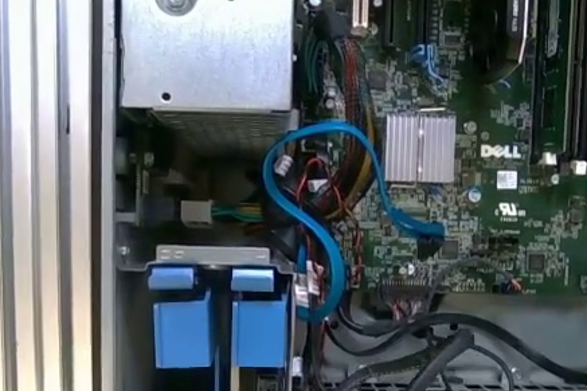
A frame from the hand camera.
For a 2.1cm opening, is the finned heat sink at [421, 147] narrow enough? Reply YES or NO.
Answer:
NO.
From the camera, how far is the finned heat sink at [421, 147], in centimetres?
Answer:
33.2cm.
